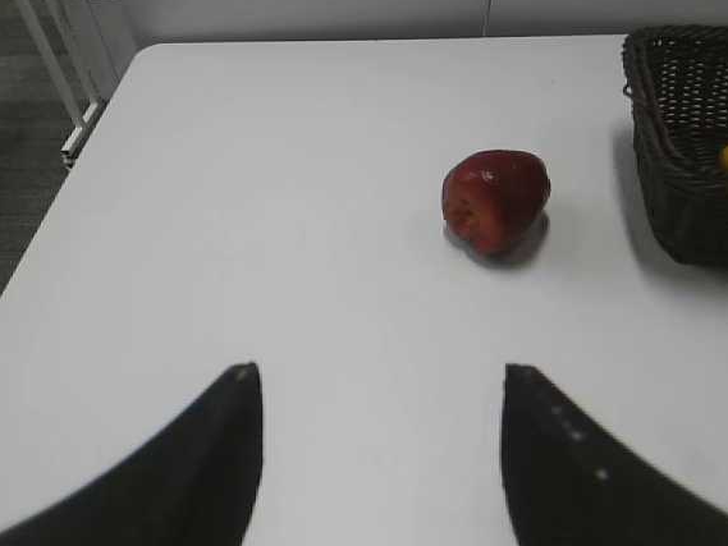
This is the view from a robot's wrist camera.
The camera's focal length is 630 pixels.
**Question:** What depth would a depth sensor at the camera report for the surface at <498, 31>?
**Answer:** about 65.0 cm

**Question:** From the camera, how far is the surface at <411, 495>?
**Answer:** about 34.4 cm

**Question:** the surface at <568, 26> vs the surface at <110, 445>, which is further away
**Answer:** the surface at <568, 26>

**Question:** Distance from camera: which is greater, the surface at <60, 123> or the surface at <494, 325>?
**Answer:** the surface at <60, 123>

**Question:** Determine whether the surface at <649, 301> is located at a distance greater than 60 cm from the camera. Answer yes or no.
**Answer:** no

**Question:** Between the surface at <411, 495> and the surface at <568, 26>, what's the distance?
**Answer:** about 51.1 cm

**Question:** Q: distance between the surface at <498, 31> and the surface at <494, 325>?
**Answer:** about 38.2 cm

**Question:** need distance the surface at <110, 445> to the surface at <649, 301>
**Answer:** about 34.3 cm

